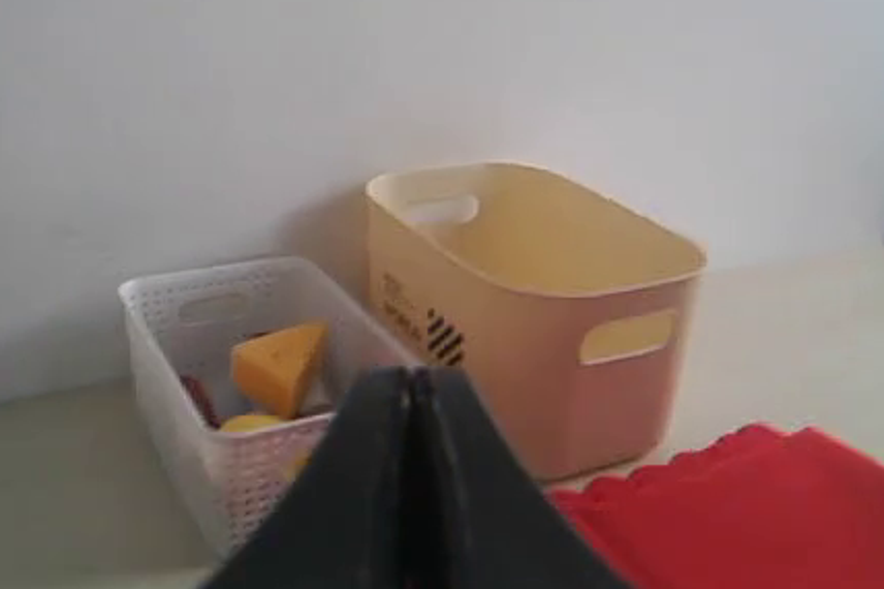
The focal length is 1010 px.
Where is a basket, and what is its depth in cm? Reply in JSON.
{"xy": [542, 249], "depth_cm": 84.8}
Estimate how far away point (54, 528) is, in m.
0.597
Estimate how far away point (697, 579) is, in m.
0.576
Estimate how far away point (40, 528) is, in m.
0.596
